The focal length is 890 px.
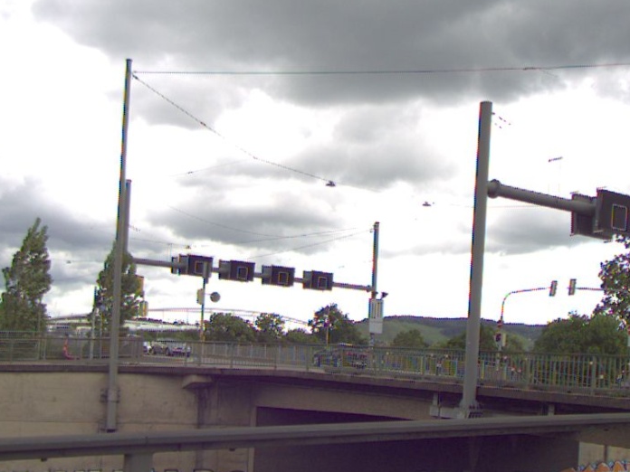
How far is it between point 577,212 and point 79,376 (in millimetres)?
19147

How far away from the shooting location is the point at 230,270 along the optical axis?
5782 cm

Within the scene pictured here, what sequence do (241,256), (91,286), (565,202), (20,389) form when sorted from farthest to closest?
(241,256) → (91,286) → (20,389) → (565,202)

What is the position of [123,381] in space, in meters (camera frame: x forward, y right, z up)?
(35.13, -7.72, -5.59)

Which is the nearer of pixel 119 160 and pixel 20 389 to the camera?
pixel 20 389

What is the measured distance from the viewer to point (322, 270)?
62011mm

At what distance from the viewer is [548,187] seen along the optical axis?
27601mm

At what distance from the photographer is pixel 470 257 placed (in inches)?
1014

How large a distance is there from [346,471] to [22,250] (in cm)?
1961

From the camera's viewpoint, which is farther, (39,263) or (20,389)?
(39,263)

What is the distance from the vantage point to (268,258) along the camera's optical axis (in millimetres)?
59767

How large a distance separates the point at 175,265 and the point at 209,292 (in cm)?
2024

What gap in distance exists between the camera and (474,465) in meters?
45.5

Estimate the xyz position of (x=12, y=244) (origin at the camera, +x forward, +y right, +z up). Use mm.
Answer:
(45786, -15812, -397)

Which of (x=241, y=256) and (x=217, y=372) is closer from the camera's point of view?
(x=217, y=372)

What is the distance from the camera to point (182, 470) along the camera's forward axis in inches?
1424

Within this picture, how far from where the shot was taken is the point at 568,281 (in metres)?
58.3

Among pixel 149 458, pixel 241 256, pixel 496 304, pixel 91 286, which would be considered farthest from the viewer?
pixel 496 304

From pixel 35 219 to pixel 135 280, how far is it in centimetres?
972

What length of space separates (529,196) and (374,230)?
3798 cm

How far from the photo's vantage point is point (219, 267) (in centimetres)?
5817

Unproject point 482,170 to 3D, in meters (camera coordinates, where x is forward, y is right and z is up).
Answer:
(26.05, 4.73, 1.73)

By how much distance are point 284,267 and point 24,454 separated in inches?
1159
